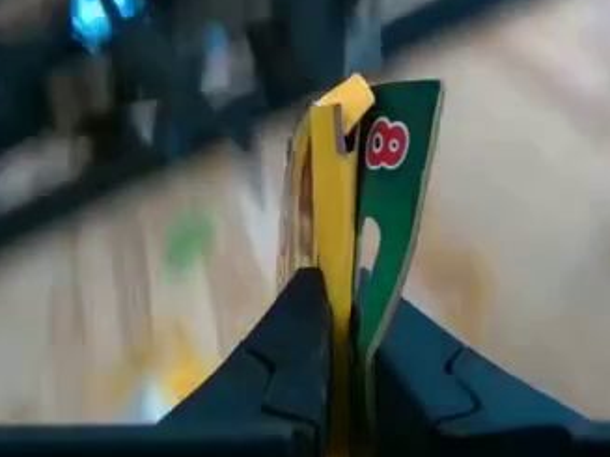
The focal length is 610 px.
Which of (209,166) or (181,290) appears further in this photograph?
(209,166)

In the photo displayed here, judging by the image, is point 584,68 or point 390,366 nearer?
point 390,366

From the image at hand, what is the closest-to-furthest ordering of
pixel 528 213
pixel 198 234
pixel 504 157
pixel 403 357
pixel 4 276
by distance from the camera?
pixel 403 357, pixel 528 213, pixel 504 157, pixel 198 234, pixel 4 276

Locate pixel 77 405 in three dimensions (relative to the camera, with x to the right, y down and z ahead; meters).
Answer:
(-0.152, 0.118, 0.404)

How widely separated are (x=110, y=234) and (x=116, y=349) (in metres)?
0.138

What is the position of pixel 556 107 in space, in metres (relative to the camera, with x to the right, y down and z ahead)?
(0.182, -0.088, 0.440)

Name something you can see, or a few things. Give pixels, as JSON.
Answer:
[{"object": "crayon box", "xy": [360, 204]}]

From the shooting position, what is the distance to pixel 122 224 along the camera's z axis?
0.537 meters

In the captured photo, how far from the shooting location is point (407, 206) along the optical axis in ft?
0.280

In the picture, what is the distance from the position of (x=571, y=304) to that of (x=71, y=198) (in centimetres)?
44.2

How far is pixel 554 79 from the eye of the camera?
46.3 centimetres

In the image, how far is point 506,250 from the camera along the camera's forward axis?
0.367 m

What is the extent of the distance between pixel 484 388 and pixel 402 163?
3.4 centimetres

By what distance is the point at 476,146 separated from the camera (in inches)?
17.33

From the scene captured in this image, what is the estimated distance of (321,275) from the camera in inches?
3.86

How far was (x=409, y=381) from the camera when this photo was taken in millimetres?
69

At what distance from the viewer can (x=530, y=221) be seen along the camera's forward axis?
0.377 metres
